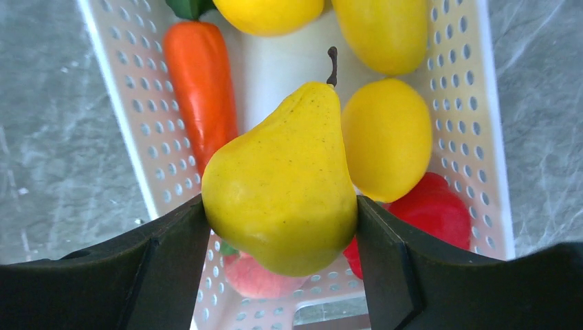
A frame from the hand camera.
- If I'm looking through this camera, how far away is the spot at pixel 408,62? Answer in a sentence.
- I'd estimate 0.200 metres.
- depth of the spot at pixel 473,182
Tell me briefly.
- Close to 0.192 metres.
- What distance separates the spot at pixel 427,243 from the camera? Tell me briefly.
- Roughly 0.084 metres from the viewpoint.
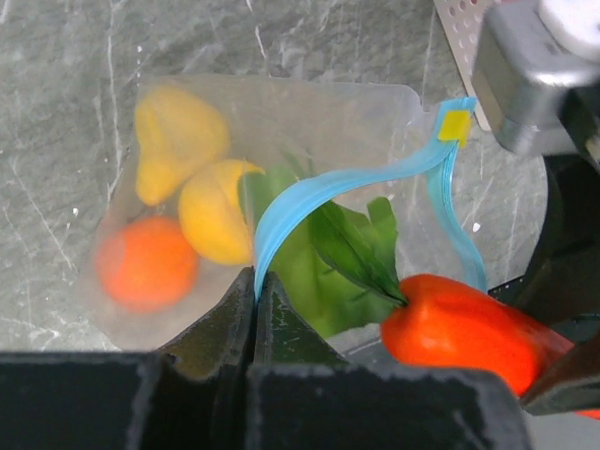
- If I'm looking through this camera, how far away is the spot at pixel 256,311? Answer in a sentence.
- I'd estimate 0.106 metres.
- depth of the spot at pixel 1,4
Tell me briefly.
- Close to 0.322 metres.
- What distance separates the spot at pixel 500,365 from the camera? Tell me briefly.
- Roughly 0.195 metres from the viewpoint.
